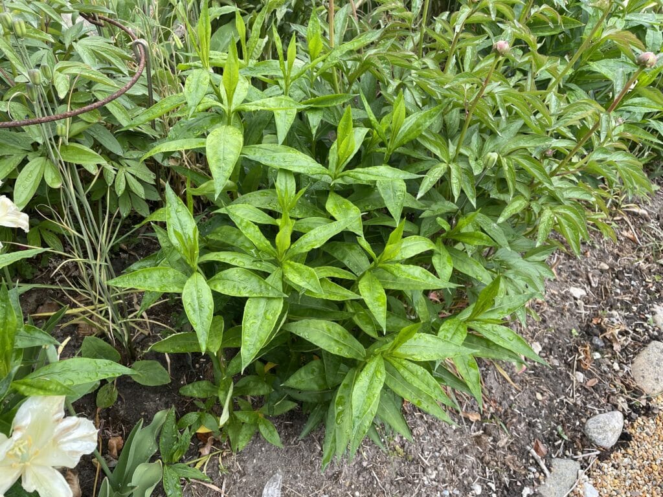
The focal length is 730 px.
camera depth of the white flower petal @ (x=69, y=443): 771 millimeters
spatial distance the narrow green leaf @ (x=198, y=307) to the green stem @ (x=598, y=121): 681 millimeters
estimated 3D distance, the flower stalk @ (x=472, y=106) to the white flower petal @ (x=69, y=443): 695 millimeters
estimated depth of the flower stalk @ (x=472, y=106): 1058 millimeters
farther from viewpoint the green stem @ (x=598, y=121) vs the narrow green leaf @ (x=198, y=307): the green stem
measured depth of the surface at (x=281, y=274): 942 millimeters
